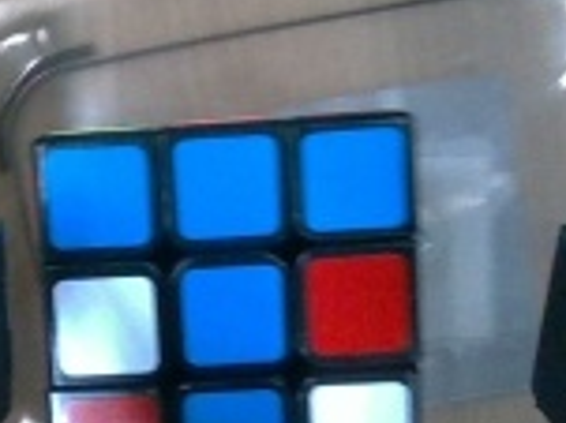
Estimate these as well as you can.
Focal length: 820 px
Query: Looking at this photo, what's the depth of the puzzle cube at [226, 301]?
Result: Approx. 121 millimetres
Query: I need the actual distance from point [309, 31] to the puzzle cube at [226, 301], not the on-screen one.
Result: Approx. 80 millimetres
Query: Point [121, 192] vs point [226, 20]: is the first one farther from the camera? Reply YES or NO.
Result: NO
Query: Answer this for the image: point [76, 402] closer to the camera than point [309, 31]? Reply YES or NO.
Result: YES
Query: What's the depth of point [406, 159] in this frame?
Result: Approx. 118 millimetres
Query: depth from camera for point [440, 155]
Result: Approx. 184 millimetres
